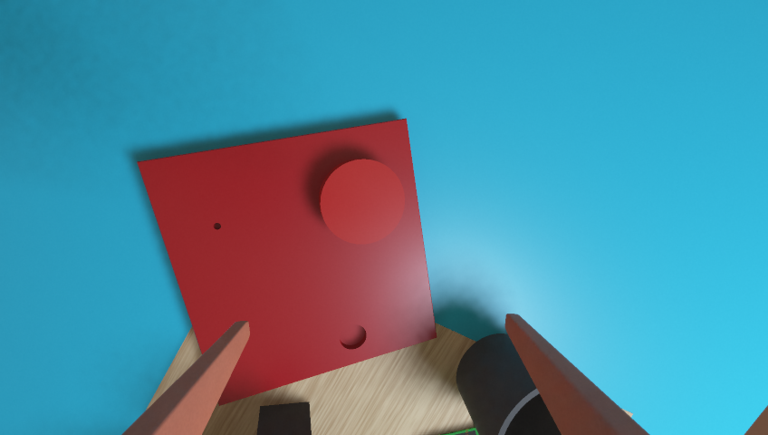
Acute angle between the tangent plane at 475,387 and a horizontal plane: 82°
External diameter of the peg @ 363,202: 2.0 inches
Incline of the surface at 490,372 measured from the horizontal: 82°
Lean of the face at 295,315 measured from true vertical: 90°
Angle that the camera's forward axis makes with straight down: 19°
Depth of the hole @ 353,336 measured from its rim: 0.2 inches
